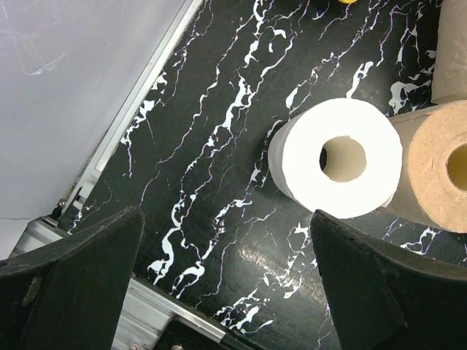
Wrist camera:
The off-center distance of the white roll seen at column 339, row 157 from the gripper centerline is 4.5 inches right.
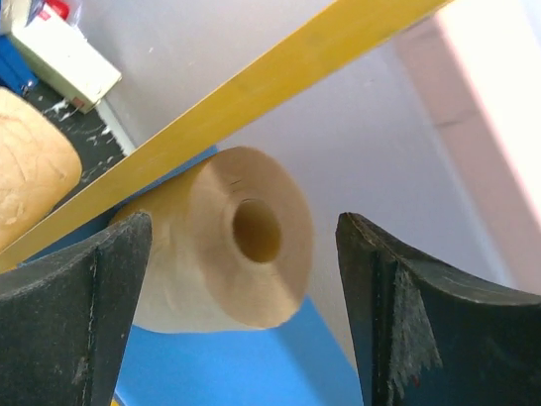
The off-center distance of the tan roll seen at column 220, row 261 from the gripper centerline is 0.6 inches left.
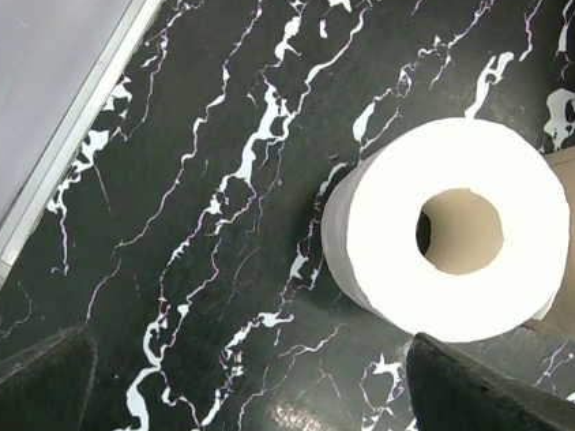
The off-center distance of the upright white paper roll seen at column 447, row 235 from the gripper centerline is 4.5 inches right.
